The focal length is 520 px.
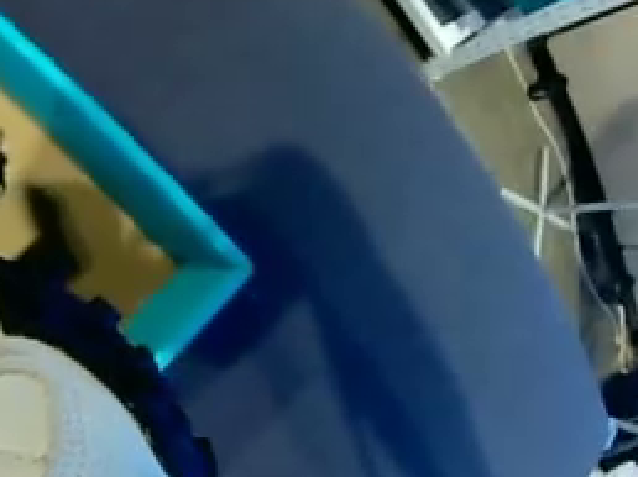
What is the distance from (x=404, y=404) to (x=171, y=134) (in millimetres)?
337

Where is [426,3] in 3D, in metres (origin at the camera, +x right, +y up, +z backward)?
(0.356, 0.690, -1.424)

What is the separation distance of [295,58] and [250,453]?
35.8 centimetres

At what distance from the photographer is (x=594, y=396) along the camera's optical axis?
26.73 inches

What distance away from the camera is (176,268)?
39.7cm

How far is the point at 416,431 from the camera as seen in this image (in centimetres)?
51.1

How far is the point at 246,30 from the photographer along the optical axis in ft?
1.452

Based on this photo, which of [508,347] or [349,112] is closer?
[349,112]

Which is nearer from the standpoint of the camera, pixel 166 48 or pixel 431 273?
pixel 166 48

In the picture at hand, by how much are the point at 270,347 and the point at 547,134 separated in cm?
175.0

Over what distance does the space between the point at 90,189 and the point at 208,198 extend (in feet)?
0.318

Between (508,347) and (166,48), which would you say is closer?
(166,48)

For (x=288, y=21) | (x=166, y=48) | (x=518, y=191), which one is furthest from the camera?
(x=518, y=191)

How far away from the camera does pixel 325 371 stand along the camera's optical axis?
1.513 ft

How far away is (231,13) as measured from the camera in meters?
0.438

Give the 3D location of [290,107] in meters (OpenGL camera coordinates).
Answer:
(-0.021, 0.117, -0.457)

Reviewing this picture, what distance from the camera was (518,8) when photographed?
1235 mm

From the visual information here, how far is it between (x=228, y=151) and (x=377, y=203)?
0.150 m

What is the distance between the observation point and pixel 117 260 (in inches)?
14.80

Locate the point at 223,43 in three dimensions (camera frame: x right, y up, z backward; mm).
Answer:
(-74, 173, -432)

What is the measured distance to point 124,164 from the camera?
274 millimetres

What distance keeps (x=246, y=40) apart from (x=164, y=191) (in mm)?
234

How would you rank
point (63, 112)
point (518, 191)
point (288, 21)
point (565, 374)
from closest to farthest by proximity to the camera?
point (63, 112)
point (288, 21)
point (565, 374)
point (518, 191)
